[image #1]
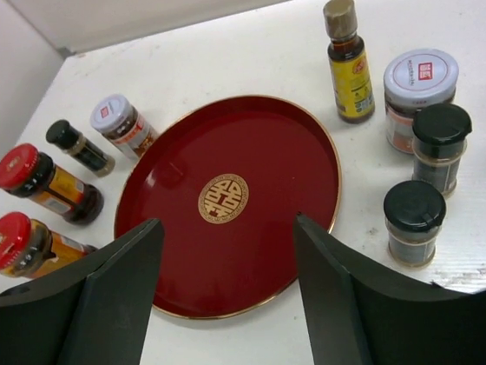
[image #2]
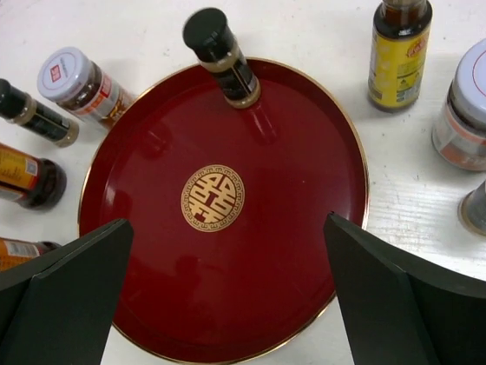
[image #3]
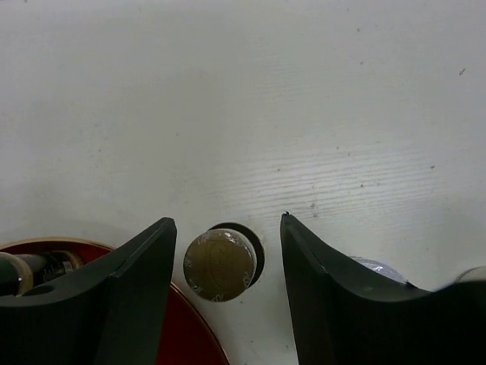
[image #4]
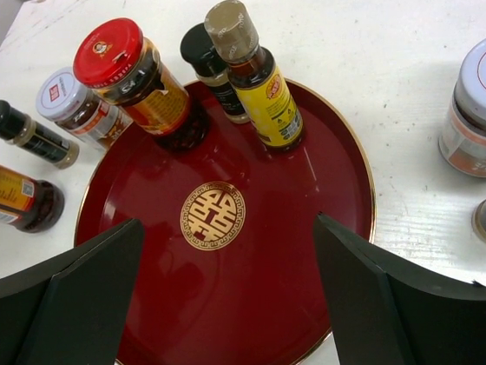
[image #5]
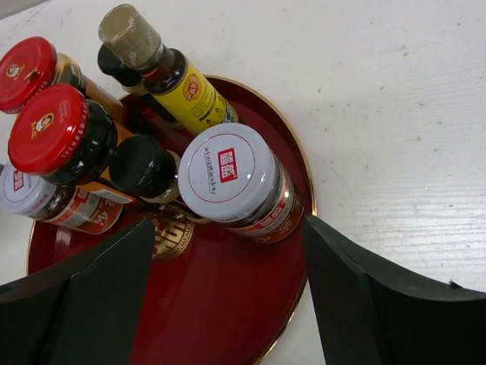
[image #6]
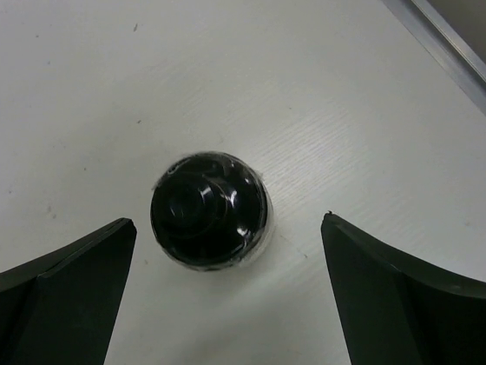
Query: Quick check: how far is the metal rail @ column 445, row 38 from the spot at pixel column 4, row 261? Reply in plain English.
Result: ~41.6 centimeters
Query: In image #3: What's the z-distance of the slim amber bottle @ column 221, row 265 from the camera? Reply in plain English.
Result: 13.1 centimeters or so.
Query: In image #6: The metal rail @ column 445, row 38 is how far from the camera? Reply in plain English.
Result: Estimated at 28.8 centimeters.
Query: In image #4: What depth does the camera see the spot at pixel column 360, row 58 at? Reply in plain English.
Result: Close to 34.5 centimeters.
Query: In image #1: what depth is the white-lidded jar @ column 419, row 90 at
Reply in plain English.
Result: The camera is 30.1 centimeters from the white-lidded jar @ column 419, row 90.
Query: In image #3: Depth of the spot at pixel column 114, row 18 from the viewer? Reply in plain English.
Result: About 32.0 centimeters.
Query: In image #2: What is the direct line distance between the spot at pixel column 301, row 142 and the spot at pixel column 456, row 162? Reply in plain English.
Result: Close to 13.2 centimeters.
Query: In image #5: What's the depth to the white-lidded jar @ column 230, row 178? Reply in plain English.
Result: The depth is 20.1 centimeters.
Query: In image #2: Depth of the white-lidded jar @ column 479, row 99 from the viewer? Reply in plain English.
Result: 20.6 centimeters or so.
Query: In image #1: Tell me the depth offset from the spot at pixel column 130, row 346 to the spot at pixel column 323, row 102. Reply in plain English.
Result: 35.4 centimeters behind.
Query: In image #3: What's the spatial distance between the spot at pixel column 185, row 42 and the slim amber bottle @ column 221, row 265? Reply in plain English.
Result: 24.6 centimeters or so.
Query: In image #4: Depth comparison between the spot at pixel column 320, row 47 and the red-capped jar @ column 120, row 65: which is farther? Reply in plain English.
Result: Probably the spot at pixel column 320, row 47.
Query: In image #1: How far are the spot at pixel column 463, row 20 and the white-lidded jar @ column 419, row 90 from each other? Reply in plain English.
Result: It's about 22.6 centimeters.
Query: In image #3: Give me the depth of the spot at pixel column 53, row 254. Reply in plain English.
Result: Around 26.0 centimeters.
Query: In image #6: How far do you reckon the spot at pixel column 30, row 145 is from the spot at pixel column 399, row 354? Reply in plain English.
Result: Approximately 32.1 centimeters.
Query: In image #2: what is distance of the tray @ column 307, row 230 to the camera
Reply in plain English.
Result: The tray @ column 307, row 230 sits about 30.8 centimeters away.
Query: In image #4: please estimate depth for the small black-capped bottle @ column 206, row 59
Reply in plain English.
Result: Around 27.6 centimeters.
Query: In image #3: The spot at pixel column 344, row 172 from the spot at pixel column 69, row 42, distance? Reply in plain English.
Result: Just about 28.2 centimeters.
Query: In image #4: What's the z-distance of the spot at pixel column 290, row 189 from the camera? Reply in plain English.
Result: Approximately 31.7 centimeters.
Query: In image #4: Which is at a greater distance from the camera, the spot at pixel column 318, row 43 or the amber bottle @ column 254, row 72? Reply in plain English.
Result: I think the spot at pixel column 318, row 43.
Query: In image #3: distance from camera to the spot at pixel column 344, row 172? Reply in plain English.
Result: Maybe 28.7 centimeters.
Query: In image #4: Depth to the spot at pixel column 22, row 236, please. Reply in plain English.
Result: Around 42.6 centimeters.
